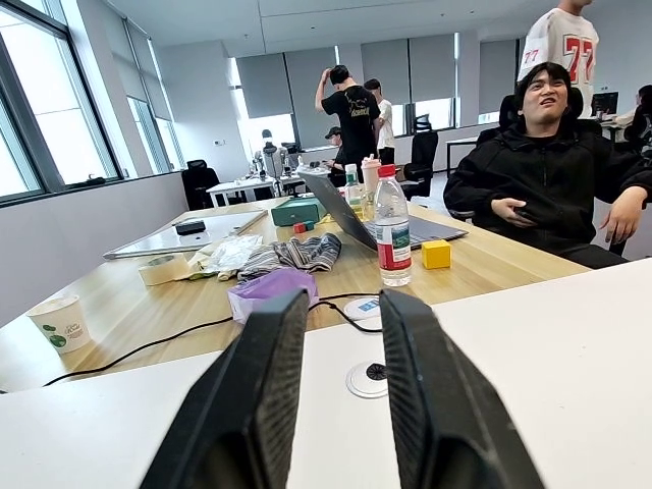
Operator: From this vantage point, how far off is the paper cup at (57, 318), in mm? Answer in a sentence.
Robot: The paper cup at (57, 318) sits 518 millimeters from the camera.
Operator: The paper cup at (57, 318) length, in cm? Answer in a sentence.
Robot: The longest visible dimension of the paper cup at (57, 318) is 9.4 centimeters.
